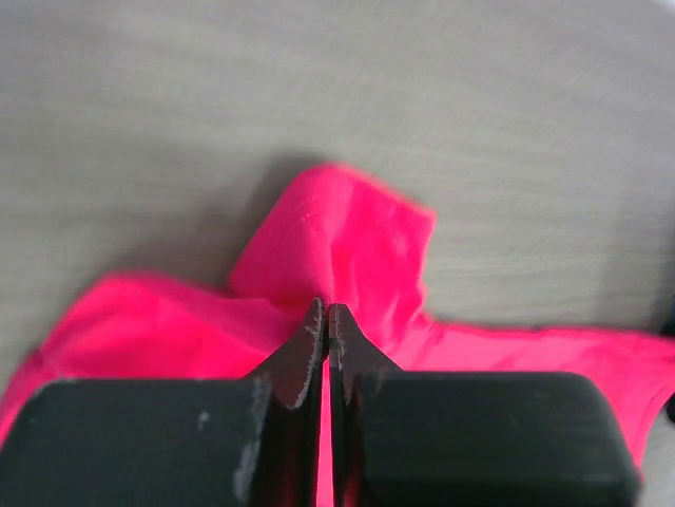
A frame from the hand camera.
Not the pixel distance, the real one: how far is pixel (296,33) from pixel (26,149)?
~11.9cm.
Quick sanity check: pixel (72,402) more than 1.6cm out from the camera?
Yes.
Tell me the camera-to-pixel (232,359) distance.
~18.9cm.
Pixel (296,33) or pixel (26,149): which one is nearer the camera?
Pixel (26,149).
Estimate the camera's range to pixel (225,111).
~17.8cm.
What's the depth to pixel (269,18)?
~17.9cm.
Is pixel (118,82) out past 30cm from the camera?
No.
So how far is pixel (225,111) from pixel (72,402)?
~16.6cm.
